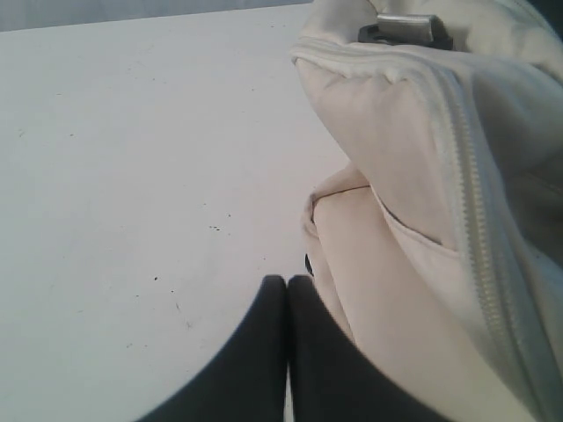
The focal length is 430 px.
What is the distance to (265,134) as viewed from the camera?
41.7cm

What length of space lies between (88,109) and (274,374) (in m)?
0.47

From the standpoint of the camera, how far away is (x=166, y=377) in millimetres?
240

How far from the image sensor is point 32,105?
485 mm

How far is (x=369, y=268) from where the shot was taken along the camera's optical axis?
28.6 cm

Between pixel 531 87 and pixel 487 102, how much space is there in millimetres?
21

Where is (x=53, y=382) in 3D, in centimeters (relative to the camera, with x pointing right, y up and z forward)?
(-12.5, -10.6, 24.2)

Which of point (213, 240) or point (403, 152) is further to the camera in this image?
point (213, 240)

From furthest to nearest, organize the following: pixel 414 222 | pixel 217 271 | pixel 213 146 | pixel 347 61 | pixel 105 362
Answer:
pixel 213 146 > pixel 217 271 > pixel 105 362 > pixel 347 61 > pixel 414 222

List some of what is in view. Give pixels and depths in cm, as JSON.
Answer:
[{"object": "table", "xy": [133, 176], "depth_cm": 37.9}, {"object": "duffel bag", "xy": [422, 194], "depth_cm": 12.7}]

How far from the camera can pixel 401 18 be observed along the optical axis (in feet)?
0.66

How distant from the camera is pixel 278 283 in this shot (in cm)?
10.9

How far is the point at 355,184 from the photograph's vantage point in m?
0.32

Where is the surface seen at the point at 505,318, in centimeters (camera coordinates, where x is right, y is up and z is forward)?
(5.6, -3.2, 10.9)

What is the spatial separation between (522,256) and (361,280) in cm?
17.5

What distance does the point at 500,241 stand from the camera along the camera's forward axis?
0.355 feet

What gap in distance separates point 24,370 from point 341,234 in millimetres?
212

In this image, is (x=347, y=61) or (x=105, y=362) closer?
(x=347, y=61)
